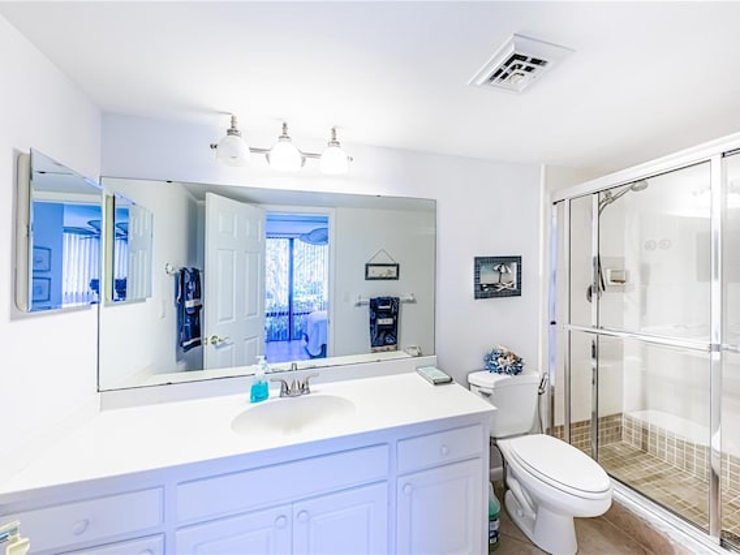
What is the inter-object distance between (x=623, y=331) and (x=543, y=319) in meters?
0.43

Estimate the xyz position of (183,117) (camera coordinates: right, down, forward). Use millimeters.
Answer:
(-831, -712, 1539)

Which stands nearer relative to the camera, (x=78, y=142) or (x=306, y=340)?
(x=78, y=142)

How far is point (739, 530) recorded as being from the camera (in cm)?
159

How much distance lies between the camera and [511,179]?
2.16 meters

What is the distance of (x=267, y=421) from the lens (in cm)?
152

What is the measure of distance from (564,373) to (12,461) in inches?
105

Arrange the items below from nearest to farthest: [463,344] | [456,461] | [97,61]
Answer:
[97,61]
[456,461]
[463,344]

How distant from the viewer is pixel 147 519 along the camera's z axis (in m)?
1.05

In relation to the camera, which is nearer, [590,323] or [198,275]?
[198,275]

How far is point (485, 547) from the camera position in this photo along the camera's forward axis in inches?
57.2

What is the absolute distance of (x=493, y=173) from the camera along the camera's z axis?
212 cm

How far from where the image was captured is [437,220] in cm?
199

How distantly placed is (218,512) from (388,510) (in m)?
0.61

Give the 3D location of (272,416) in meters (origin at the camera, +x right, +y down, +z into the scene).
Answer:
(-0.43, 0.62, 1.53)

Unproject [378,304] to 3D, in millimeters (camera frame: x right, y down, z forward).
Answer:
(51, 152, 1939)

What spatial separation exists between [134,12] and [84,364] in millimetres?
1238

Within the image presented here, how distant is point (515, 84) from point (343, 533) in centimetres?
175

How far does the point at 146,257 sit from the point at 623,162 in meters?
2.74

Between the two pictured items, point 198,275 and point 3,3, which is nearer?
point 3,3

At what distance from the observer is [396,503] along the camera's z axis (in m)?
1.31

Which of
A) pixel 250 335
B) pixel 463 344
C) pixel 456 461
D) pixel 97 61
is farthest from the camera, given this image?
pixel 463 344

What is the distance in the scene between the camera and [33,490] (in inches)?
37.2
